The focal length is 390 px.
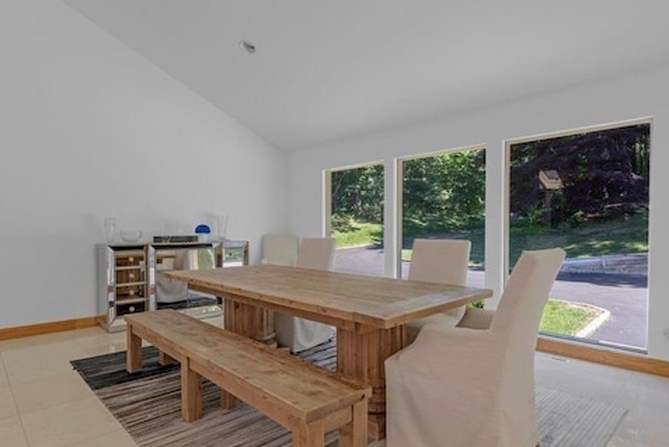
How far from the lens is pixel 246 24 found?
351 cm

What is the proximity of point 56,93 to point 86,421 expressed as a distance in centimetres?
333

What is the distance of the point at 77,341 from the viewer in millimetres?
3544

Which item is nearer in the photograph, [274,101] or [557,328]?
[557,328]

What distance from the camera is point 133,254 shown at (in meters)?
4.09

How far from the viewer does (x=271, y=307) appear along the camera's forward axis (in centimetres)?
238

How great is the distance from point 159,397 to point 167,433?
19.0 inches

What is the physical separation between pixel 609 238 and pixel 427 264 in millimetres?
1626

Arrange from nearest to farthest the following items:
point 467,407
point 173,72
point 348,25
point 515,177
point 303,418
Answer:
point 303,418 < point 467,407 < point 348,25 < point 515,177 < point 173,72

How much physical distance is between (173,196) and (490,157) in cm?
358

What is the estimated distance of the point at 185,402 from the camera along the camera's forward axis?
2102 millimetres

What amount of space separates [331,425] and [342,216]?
13.1 feet

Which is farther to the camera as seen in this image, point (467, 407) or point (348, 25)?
point (348, 25)

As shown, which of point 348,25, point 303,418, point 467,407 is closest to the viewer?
point 303,418

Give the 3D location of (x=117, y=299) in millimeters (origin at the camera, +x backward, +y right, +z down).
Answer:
(-3977, -2290, 798)

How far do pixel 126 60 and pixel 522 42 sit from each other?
3993mm

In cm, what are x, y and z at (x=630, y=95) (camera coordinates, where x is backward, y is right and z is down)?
(-313, 223, -96)

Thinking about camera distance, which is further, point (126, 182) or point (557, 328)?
point (126, 182)

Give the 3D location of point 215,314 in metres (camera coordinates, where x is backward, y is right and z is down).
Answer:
(-4.65, -1.46, 1.11)

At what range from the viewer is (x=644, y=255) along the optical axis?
10.4ft

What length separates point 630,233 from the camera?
10.7 ft

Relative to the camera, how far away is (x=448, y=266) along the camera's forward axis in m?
2.86

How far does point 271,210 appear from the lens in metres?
5.82
